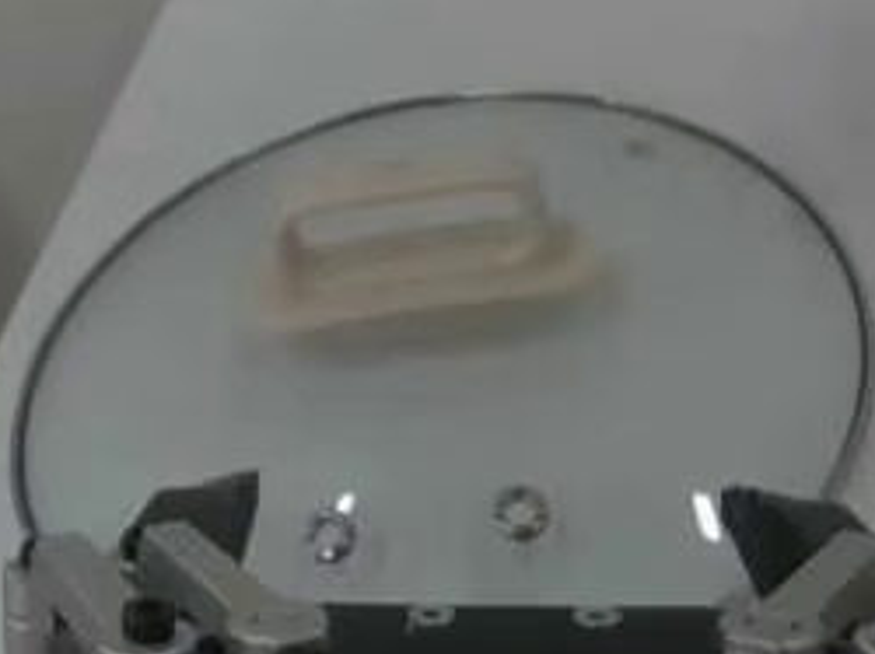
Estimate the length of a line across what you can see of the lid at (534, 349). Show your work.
True span ≈ 28.2 cm
Opposite edges: (40, 349), (869, 349)
Span in the image = 869 - 40 = 829 px
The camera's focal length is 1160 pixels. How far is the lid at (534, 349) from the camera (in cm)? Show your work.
Distance from the camera = focal length * true span / span in the image = 1160 * 28.2 / 829 = 39.5 cm
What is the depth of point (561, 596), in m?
0.301
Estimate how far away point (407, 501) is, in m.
0.334
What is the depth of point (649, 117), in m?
0.468
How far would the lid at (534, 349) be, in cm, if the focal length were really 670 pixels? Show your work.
Distance from the camera = focal length * true span / span in the image = 670 * 28.2 / 829 = 22.8 cm
